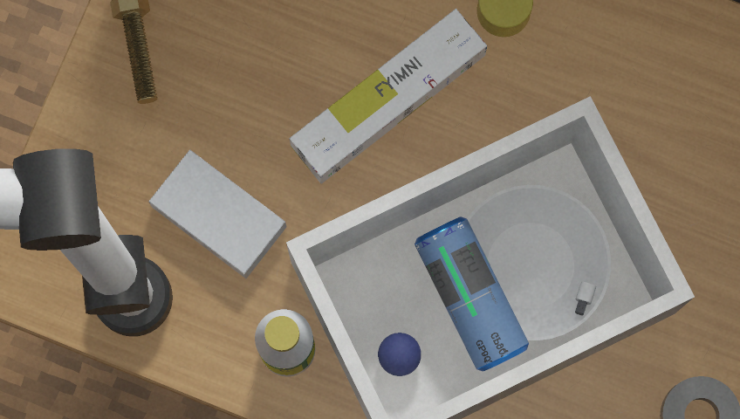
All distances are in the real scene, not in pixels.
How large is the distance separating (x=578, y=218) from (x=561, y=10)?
8.13 inches

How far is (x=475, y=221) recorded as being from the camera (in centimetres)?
189.7

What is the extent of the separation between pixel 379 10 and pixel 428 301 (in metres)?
0.284

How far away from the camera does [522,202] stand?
1905 mm

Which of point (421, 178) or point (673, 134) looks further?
point (673, 134)

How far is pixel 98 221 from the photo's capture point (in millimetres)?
1405

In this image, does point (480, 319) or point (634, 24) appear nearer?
point (480, 319)

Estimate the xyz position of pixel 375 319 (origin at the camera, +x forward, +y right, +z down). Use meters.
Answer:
(1.901, 0.005, 0.103)

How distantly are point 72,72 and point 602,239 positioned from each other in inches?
20.67

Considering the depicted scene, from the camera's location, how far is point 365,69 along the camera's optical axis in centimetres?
194.6

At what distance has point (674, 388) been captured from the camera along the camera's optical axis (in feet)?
6.148

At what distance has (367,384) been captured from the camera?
1.774 m

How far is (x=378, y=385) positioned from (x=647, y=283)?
26.6 cm

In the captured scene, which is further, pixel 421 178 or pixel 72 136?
pixel 72 136

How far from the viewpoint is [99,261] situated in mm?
1565

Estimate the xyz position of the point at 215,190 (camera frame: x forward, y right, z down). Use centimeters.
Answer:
(189.4, -14.3, -1.7)

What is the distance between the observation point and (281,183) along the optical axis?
1927 millimetres
